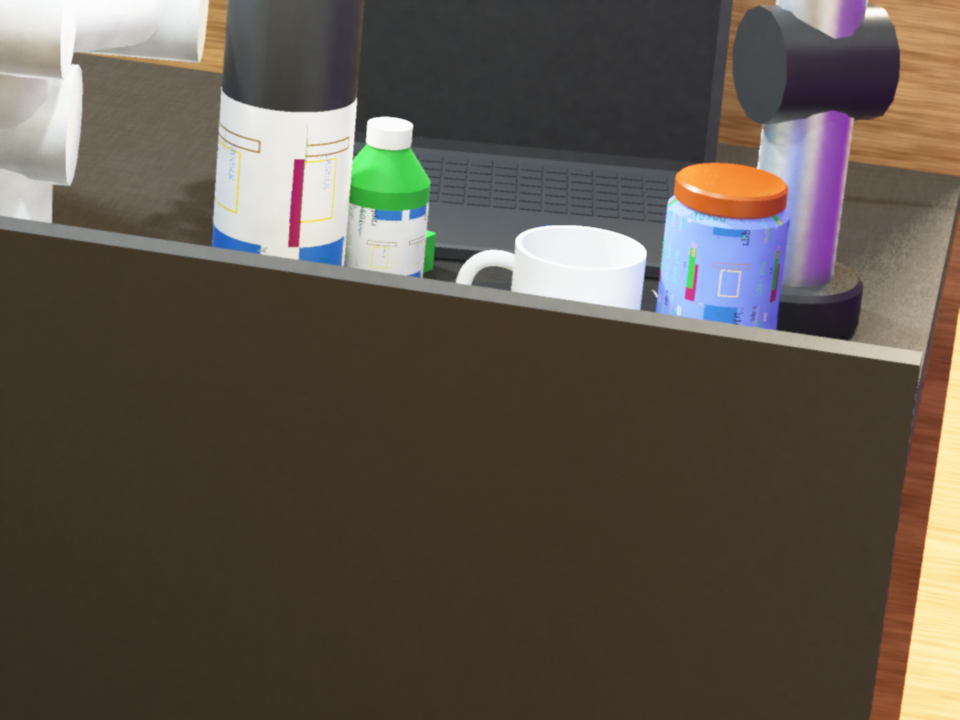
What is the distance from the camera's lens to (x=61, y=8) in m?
1.996

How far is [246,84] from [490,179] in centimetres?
40.2

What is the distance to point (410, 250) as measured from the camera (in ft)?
7.485

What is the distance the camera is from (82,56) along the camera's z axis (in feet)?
9.202

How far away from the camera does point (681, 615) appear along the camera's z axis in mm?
1759

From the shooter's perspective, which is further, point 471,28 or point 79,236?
point 471,28

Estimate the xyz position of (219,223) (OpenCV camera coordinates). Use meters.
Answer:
(-0.171, -0.089, 2.229)

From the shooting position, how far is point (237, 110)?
7.189 feet

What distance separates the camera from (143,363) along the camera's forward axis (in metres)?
1.770

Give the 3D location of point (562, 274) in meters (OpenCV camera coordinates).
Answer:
(0.052, -0.054, 2.162)

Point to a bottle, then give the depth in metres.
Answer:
(387,203), 2.262 metres

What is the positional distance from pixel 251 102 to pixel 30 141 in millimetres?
170

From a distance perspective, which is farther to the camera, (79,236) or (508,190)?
(508,190)

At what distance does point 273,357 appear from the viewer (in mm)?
1755

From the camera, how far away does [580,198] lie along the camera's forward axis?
2.526 metres

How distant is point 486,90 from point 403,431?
2.884 feet

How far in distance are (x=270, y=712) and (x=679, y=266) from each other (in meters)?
0.487

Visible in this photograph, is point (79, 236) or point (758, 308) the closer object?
point (79, 236)
